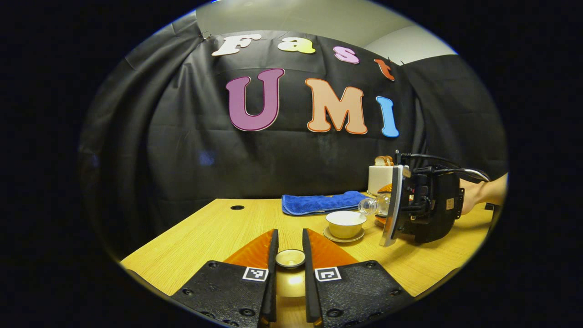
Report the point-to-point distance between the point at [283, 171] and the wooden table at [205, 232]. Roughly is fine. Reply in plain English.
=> About 17 in apart.
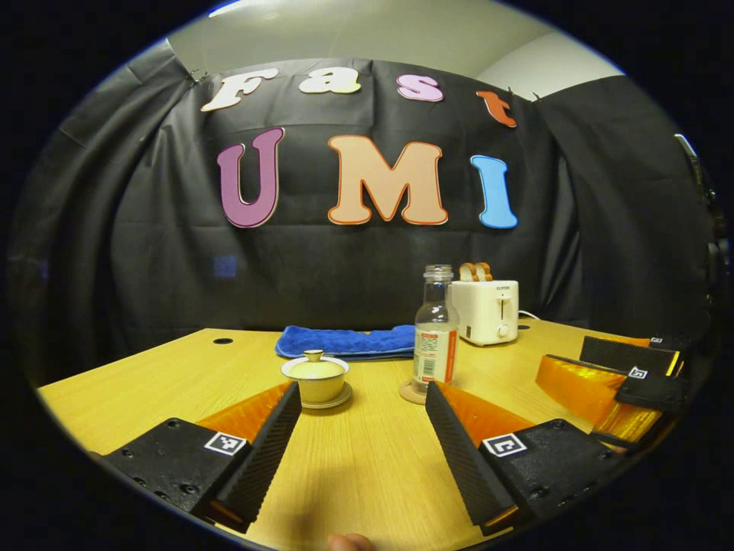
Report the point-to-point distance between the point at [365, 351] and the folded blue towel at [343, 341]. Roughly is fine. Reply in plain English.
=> About 2 in apart.
